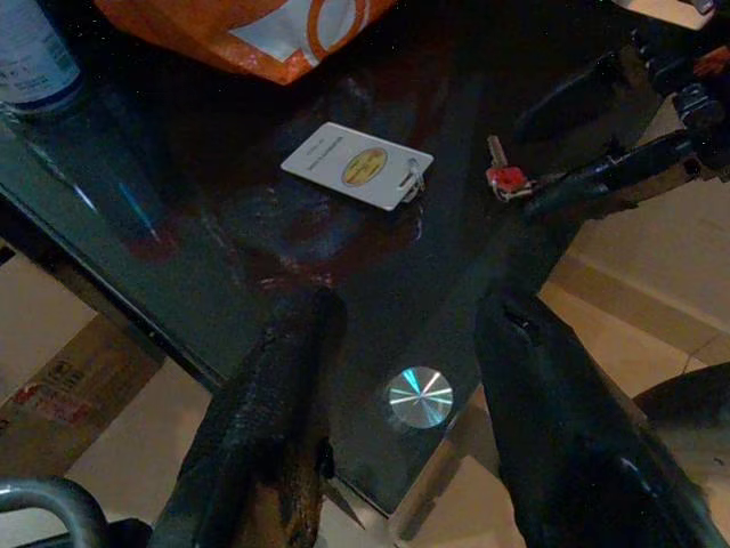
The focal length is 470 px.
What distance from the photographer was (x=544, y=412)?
0.067m

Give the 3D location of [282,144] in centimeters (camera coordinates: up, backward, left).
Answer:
(9.5, -30.7, 6.0)

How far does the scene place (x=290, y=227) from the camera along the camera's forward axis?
0.270 m

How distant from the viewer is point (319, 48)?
0.324m

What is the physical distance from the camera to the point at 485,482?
77.3cm

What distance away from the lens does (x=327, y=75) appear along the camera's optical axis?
34.3 centimetres

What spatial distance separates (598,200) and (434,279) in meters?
0.088

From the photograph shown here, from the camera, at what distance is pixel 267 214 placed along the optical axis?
0.277 metres

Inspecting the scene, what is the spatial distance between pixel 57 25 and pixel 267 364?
0.400 metres

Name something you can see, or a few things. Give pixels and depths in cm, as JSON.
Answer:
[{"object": "round silver cap", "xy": [419, 399], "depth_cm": 21.6}]

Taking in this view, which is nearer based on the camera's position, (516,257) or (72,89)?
(516,257)

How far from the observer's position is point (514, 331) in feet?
0.267

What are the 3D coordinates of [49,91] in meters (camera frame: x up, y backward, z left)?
(0.146, -0.337, 0.242)

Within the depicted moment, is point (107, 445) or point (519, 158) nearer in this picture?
point (519, 158)

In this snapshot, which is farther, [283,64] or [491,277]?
[283,64]

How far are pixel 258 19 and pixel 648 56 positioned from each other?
0.748 feet

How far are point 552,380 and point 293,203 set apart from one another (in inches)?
9.13

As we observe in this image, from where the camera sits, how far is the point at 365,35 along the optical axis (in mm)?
366
